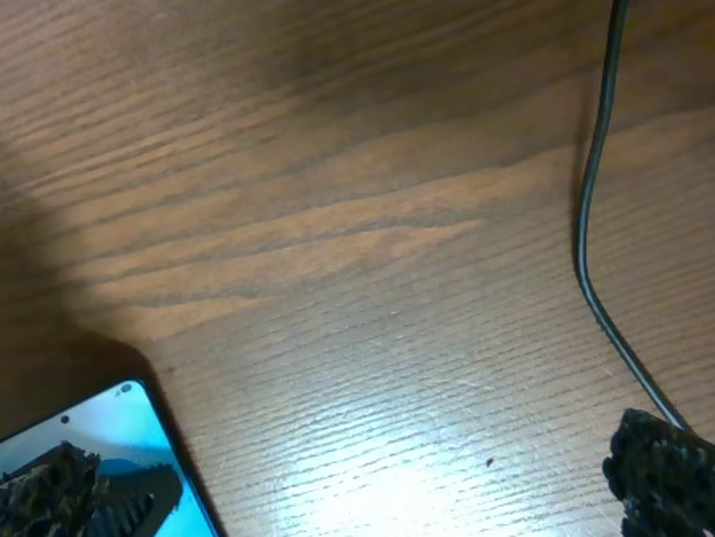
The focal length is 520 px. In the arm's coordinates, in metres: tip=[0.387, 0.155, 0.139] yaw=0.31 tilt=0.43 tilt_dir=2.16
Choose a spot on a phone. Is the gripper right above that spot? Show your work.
Phone: pixel (116, 425)
Spot straight below the gripper: (372, 356)
Offset right in the image ≈ -0.113 m
Offset up in the image ≈ -0.030 m
Image right, in the arm's axes = (cos(yaw), sin(yaw)) = (cos(0.31), sin(0.31)) = (0.952, 0.305)
Image up, in the arm's axes = (-sin(yaw), cos(yaw)) = (-0.305, 0.952)
Move = offset right × image right + offset up × image up = -0.113 × (0.952, 0.305) + (-0.030) × (-0.305, 0.952) = (-0.098, -0.063) m
Target = tip + move = (0.387, 0.155) + (-0.098, -0.063) = (0.289, 0.092) m
Distance to move = √((-0.098)² + (-0.063)²) = 0.117 m
Lined up (within 0.02 m)? 0.117 ≥ 0.02, so no
